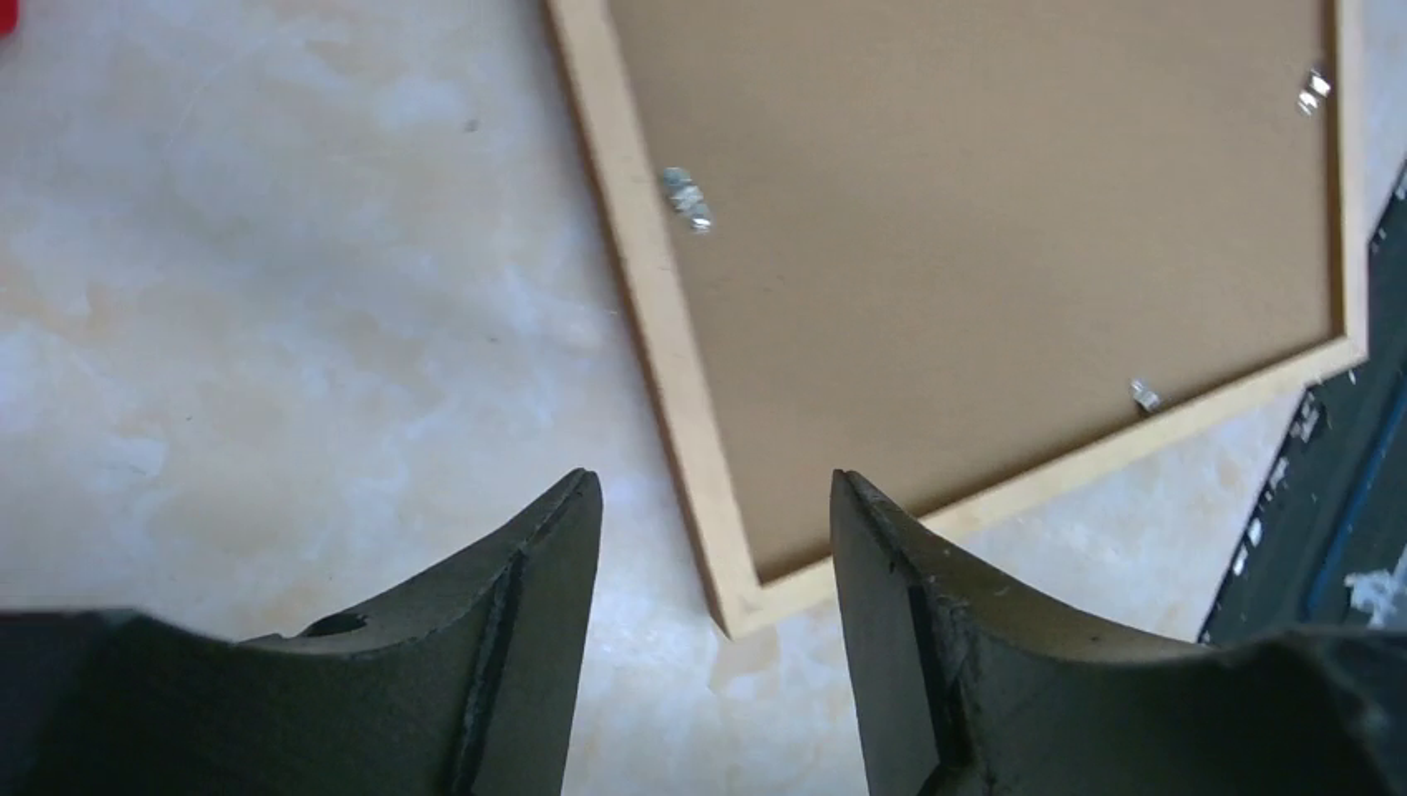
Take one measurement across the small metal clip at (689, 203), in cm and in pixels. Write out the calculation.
Actual span ≈ 2.3 cm
Endpoints: (667, 170), (707, 230)
Apparent span = √((707 − 667)² + (230 − 170)²) = 72 px
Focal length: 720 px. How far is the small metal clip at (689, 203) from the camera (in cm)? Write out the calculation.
Distance from the camera = focal length × actual span ÷ apparent span = 720 × 2.3 ÷ 72 = 23.0 cm
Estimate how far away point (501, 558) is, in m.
0.098
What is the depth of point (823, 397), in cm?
26.2
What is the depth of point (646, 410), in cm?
24.4
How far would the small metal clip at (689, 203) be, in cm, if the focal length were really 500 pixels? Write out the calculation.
Distance from the camera = focal length × actual span ÷ apparent span = 500 × 2.3 ÷ 72 = 16.0 cm
